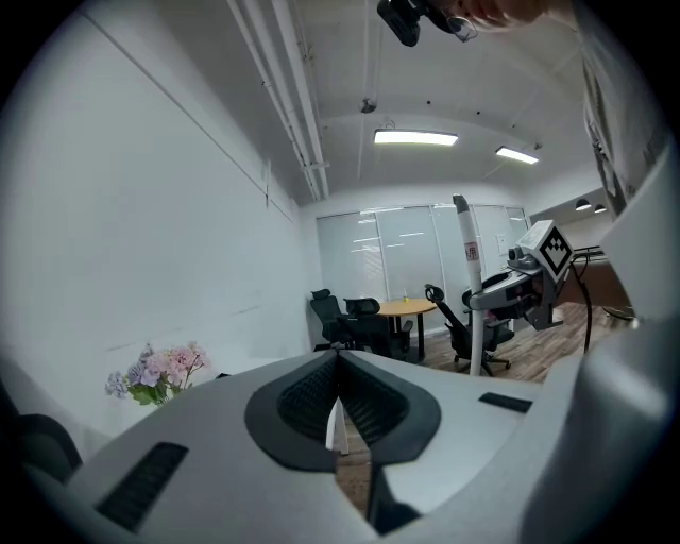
Seen from the camera, the handle at (473,262) lies at a depth of 0.21m.
The estimated depth of the spot at pixel (327,286) from the camera is 2.50m.
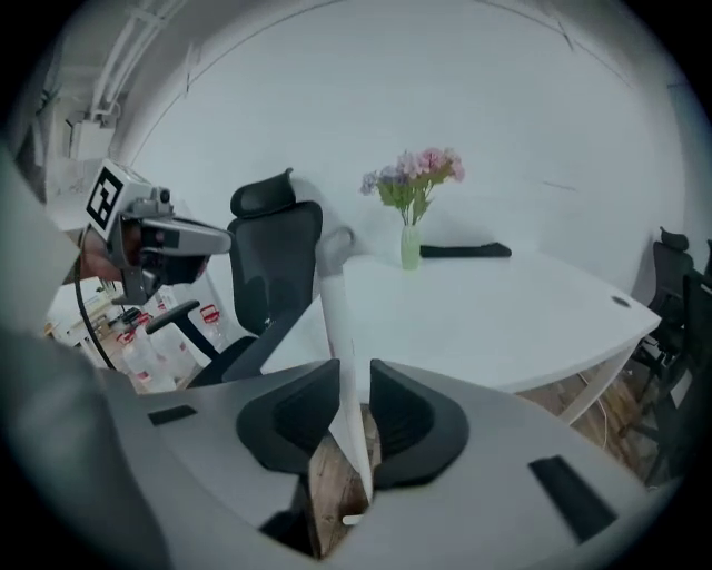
Seen from the camera, the chair at (274,257) lies at a depth of 0.60m.
The estimated depth of the spot at pixel (502,370) from the camera is 0.14m.
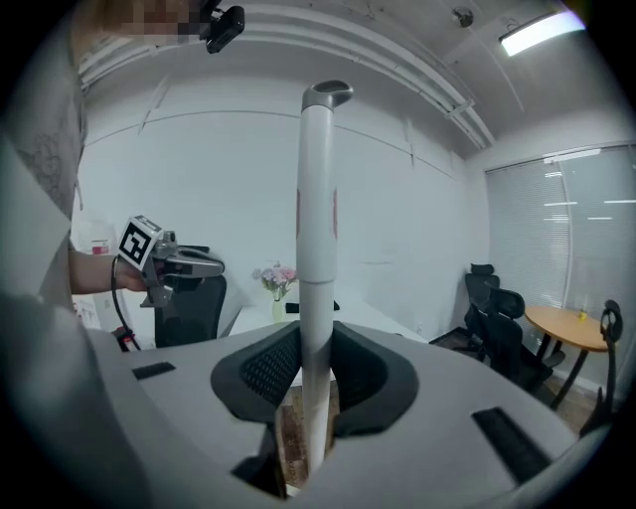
Seen from the camera, the white handle at (316,229) lies at a depth of 0.08m.
The estimated depth of the spot at pixel (204,195) from the camera is 0.73m.
